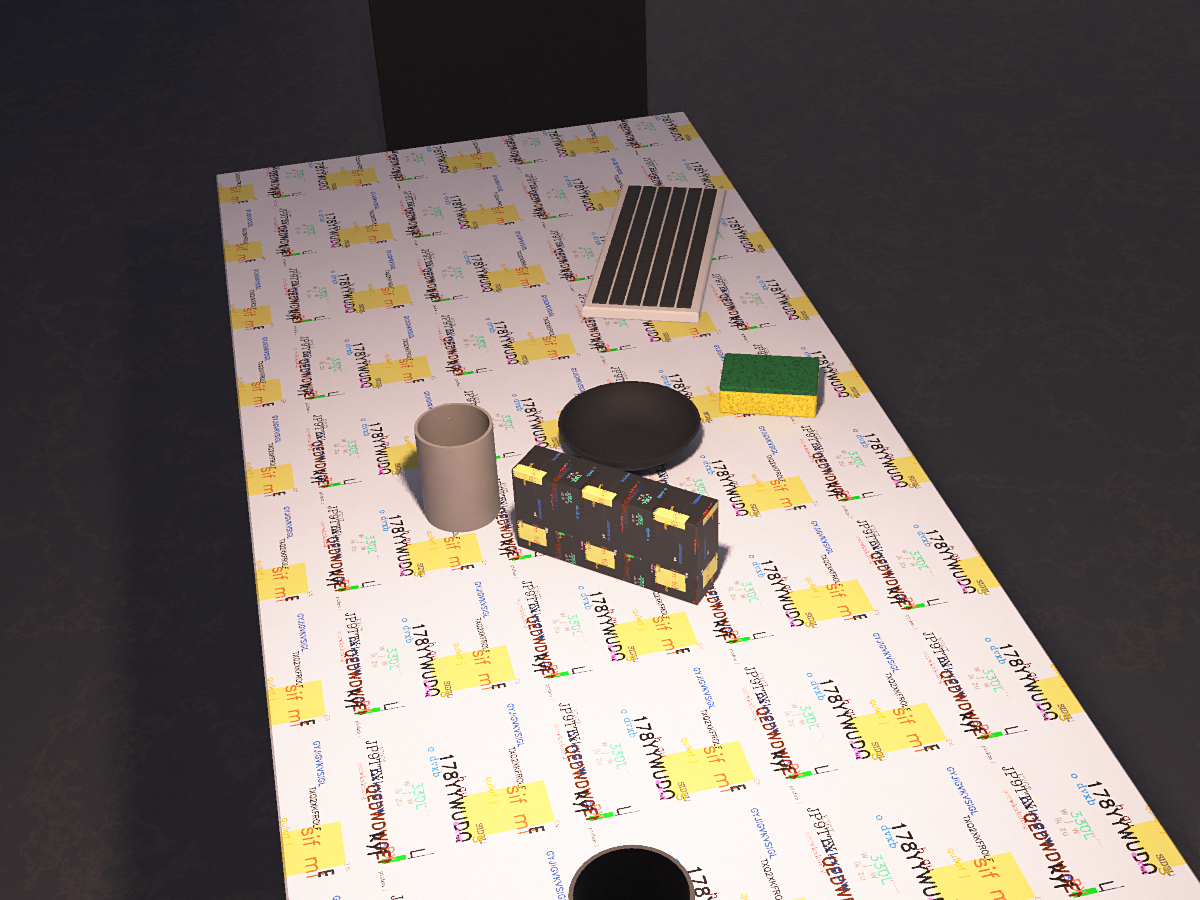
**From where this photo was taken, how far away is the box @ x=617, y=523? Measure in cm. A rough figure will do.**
~141 centimeters.

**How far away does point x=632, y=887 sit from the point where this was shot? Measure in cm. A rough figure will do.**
~109 centimeters.

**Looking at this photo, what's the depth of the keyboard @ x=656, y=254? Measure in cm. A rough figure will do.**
~189 centimeters.

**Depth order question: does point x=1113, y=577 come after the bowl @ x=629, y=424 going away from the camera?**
Yes.

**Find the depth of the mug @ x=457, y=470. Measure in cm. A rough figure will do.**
~147 centimeters.

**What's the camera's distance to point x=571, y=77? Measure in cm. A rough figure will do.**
~352 centimeters.

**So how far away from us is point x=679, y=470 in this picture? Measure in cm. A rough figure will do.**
~158 centimeters.

